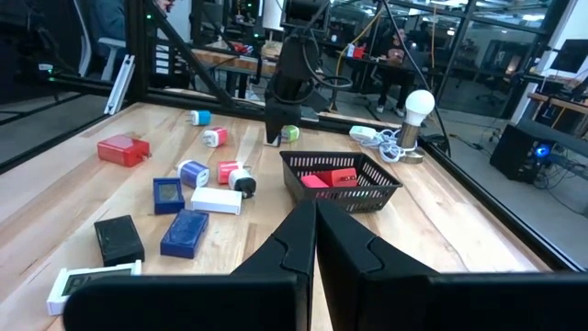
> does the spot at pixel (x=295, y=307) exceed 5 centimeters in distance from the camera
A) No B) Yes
A
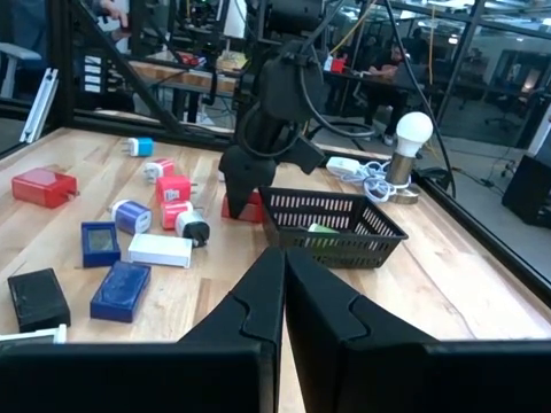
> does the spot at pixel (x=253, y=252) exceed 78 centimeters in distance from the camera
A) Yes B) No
B
